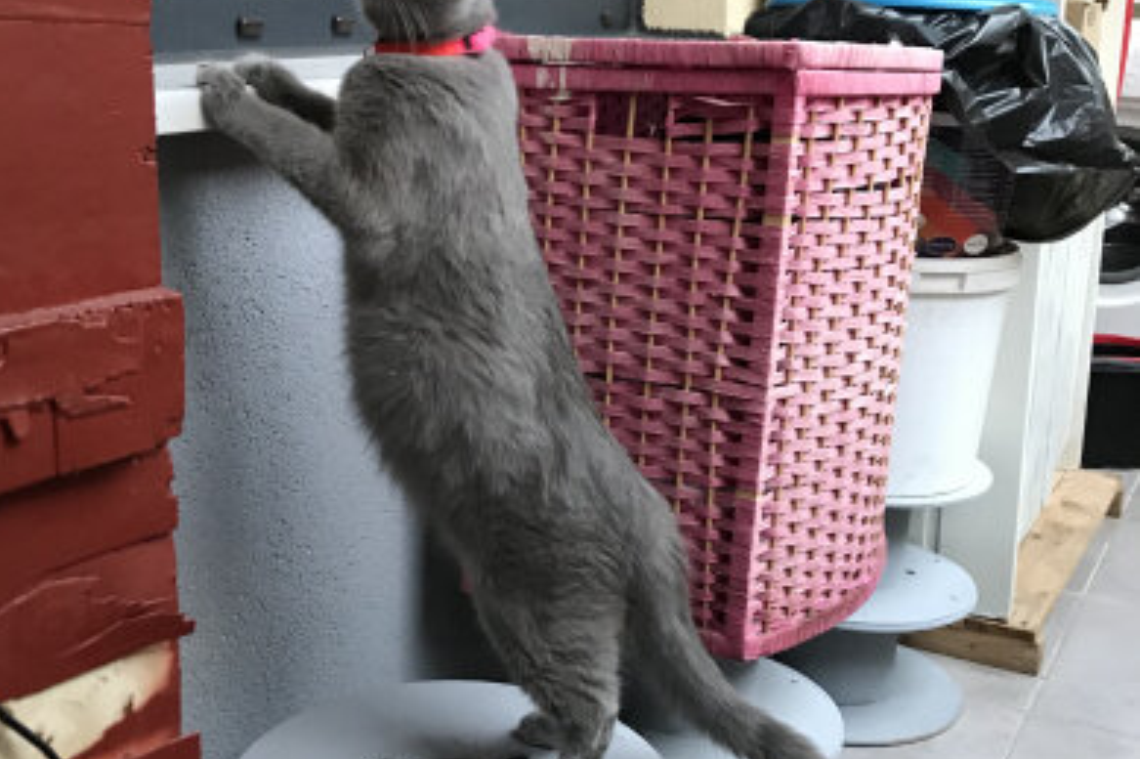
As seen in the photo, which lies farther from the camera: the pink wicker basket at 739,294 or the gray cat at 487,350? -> the pink wicker basket
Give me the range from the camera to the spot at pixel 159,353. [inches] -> around 36.2 inches
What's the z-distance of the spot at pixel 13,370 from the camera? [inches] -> around 33.7 inches
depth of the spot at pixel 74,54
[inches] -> around 34.0 inches
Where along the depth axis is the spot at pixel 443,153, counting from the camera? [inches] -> around 45.9 inches
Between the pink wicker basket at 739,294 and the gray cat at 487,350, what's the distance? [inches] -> around 10.5 inches
